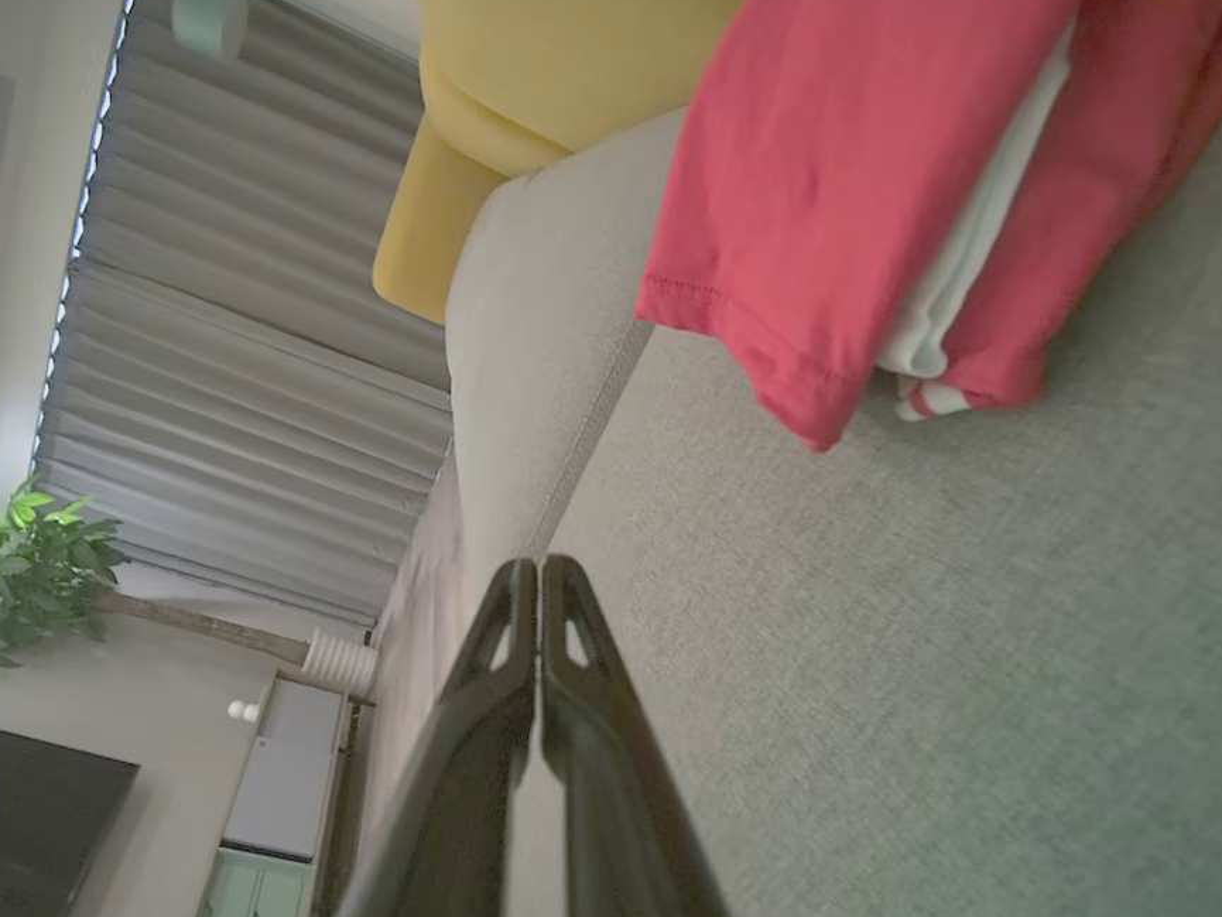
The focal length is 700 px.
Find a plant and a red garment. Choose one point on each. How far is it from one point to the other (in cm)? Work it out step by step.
Plant: pixel (38, 554), depth ≈ 303.6 cm
Red garment: pixel (879, 55), depth ≈ 17.0 cm
Difference in the image plane ≈ 228.0 cm
Depth difference = 303.6 - 17.0 = 286.6 cm
Total distance = √(difference in the image plane² + depth difference²) = √(228.0² + 286.6²) = 366.2 cm
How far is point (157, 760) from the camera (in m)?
2.88
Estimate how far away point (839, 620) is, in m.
0.18
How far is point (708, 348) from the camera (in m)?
0.31
